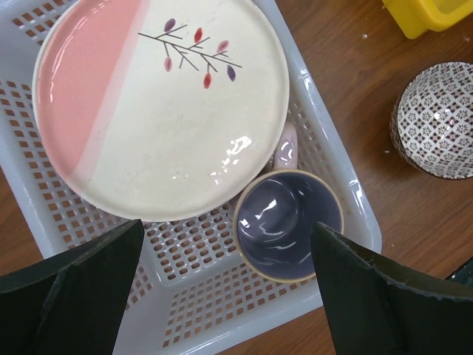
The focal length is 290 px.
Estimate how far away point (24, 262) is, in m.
0.345
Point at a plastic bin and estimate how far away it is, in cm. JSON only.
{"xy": [197, 301], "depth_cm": 29.2}
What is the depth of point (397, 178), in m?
0.339
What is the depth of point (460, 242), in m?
0.337
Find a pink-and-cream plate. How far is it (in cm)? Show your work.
Pixel: (161, 95)
Opposite edges: (35, 110), (286, 110)
Apparent span = 286 - 35 = 251 px
True span ≈ 20.6 cm
Distance from the camera = focal length * true span / apparent span = 290 * 20.6 / 251 = 23.8 cm
